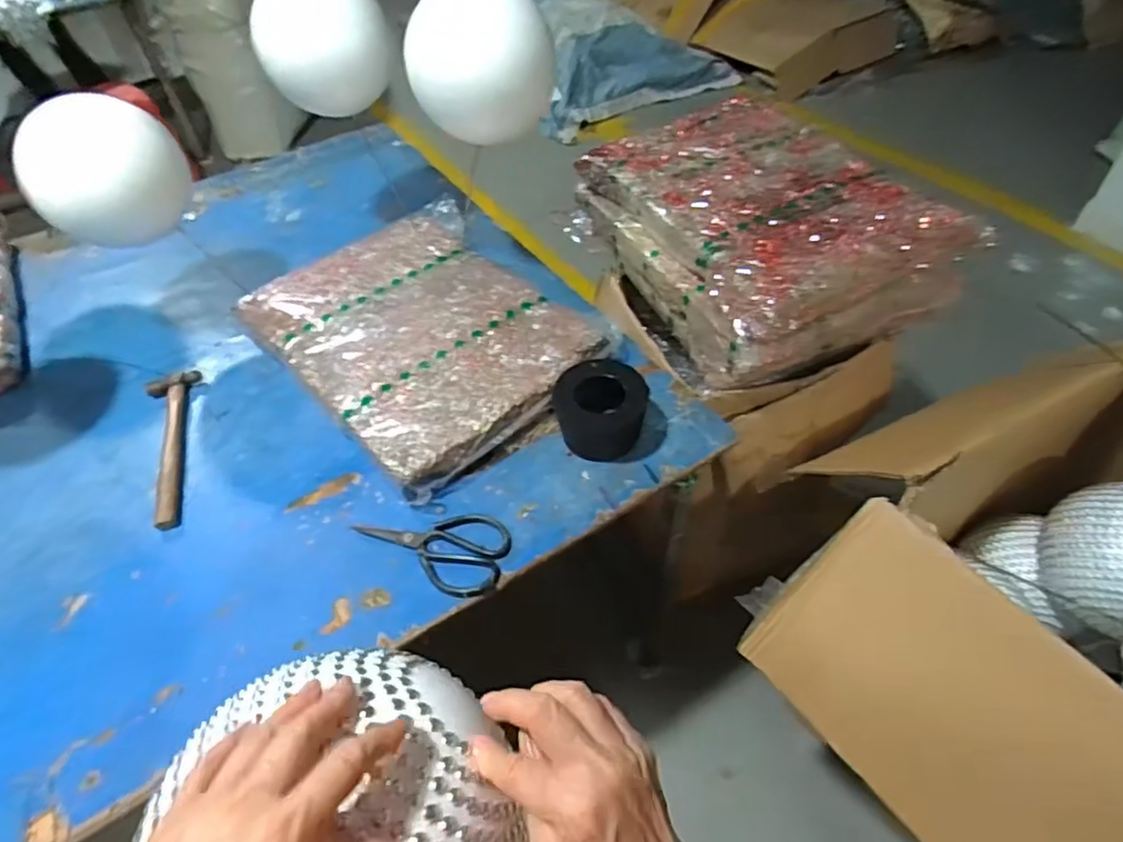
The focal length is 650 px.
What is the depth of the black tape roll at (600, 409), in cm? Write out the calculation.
Edges: (600, 358), (600, 462)
Real size across the view ≈ 12.9 cm
Size in pixels = 462 − 358 = 104 px
Depth = focal length × real size ÷ size in pixels = 650 × 12.9 ÷ 104 = 80.6 cm
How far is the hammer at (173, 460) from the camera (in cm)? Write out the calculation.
Edges: (183, 371), (160, 530)
Real size across the view ≈ 21.4 cm
Size in pixels = √((183 − 160)² + (530 − 371)²) = 161 px
Depth = focal length × real size ÷ size in pixels = 650 × 21.4 ÷ 161 = 86.4 cm
